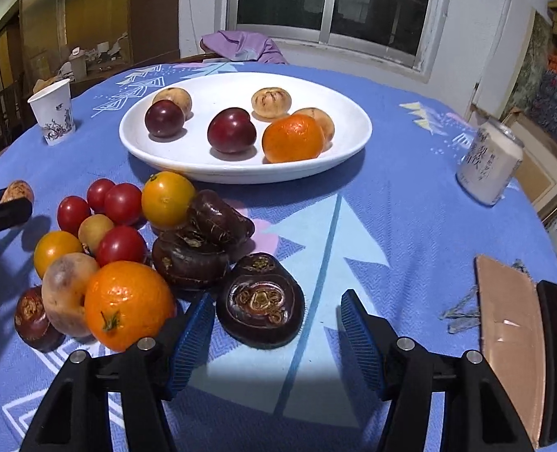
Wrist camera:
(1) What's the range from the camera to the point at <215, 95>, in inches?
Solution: The point at <215, 95> sits about 11.8 inches away.
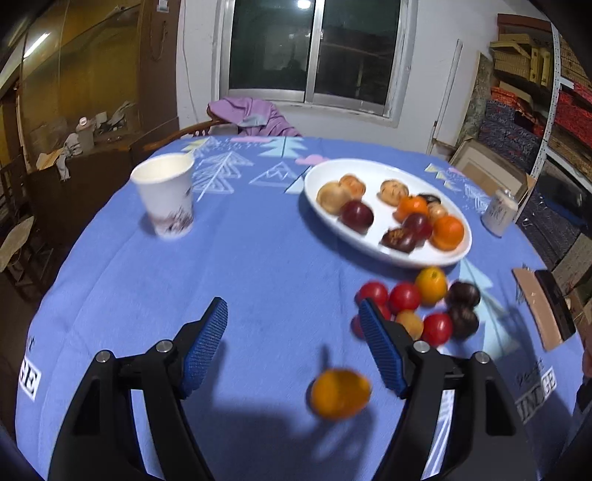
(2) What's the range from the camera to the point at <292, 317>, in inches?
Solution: The point at <292, 317> sits about 7.3 inches away.
